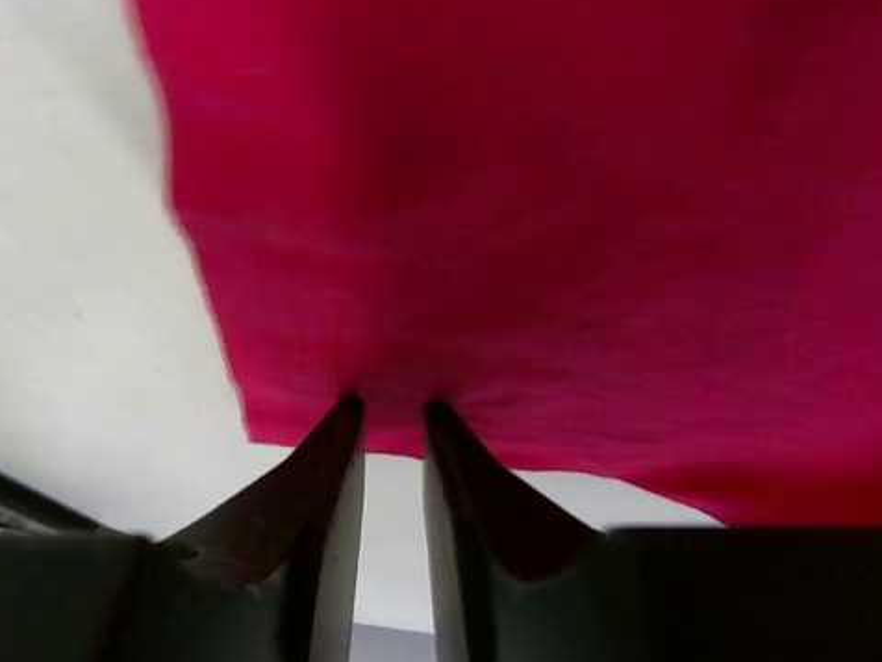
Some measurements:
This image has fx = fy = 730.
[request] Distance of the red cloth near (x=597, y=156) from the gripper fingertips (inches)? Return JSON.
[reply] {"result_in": 3.3}
